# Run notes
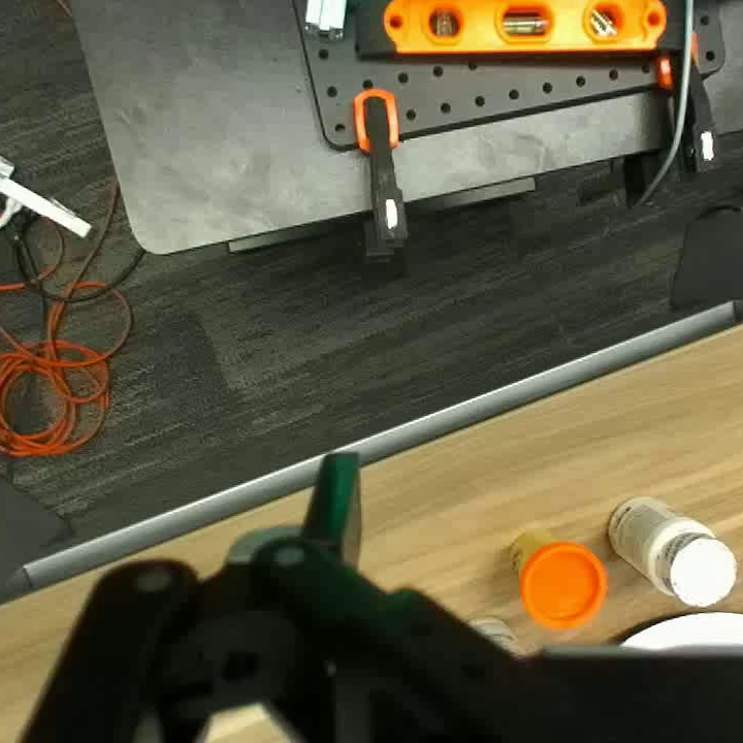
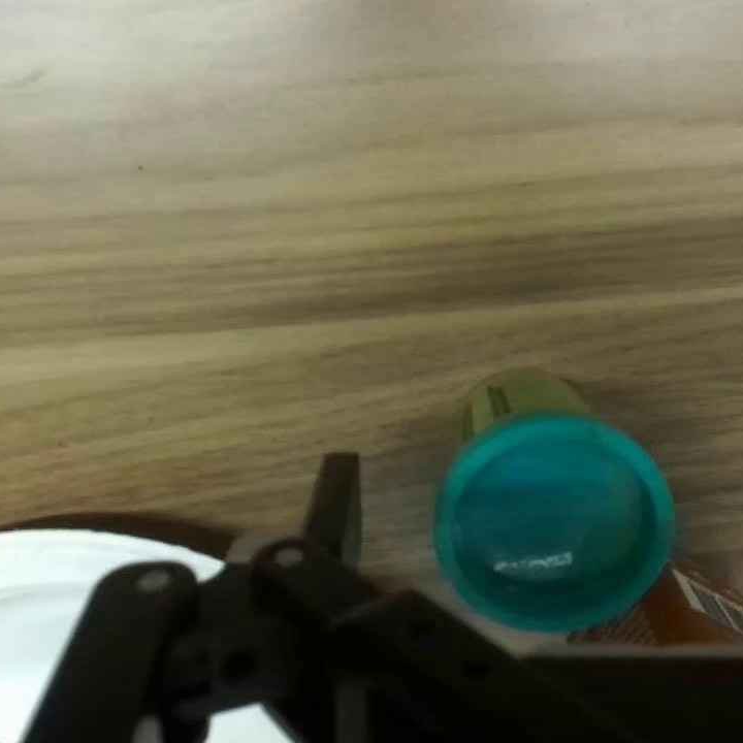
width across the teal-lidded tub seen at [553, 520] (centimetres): 5.2
